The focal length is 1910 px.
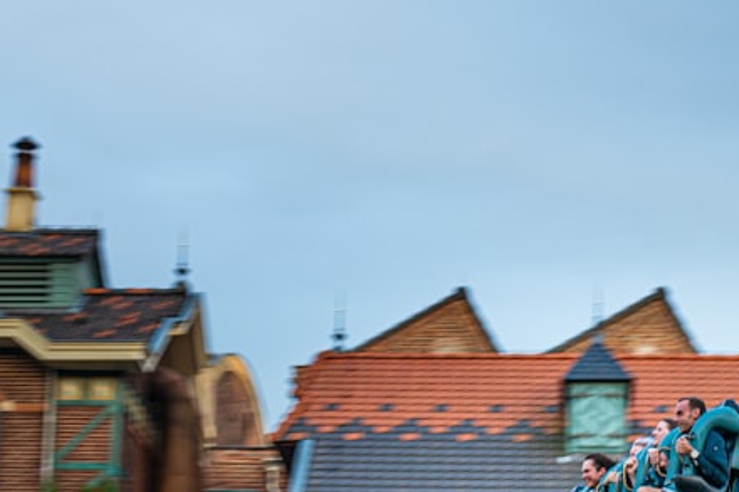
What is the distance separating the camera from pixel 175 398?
26.9 meters

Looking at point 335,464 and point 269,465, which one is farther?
point 269,465

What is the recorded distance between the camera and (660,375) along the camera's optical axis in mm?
27975

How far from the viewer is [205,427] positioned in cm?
3146

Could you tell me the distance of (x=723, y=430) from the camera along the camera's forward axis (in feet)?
53.7

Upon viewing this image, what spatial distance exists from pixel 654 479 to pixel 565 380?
10.2 metres

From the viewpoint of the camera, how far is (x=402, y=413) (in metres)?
26.7

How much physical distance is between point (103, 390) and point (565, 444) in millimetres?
6521

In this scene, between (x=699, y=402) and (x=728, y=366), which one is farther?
(x=728, y=366)

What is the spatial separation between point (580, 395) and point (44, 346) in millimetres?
7586

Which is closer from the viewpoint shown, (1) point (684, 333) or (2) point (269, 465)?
(2) point (269, 465)

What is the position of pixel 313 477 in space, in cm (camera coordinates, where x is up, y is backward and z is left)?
(-306, -2515, 74)

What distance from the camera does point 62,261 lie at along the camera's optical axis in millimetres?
26089

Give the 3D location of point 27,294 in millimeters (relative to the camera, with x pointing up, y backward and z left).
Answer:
(-666, -26136, 4641)

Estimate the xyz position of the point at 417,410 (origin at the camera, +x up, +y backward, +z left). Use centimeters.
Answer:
(-231, -2679, -67)

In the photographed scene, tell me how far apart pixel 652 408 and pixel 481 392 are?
2.48m

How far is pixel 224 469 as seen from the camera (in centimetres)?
3072

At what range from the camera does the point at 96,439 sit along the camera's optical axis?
23762 mm

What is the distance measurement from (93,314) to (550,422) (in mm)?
6473

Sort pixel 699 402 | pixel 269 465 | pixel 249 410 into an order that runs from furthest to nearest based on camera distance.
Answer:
1. pixel 249 410
2. pixel 269 465
3. pixel 699 402

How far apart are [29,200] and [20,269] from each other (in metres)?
3.15

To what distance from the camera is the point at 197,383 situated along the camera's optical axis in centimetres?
2963

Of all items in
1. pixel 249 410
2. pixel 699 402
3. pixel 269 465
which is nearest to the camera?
pixel 699 402
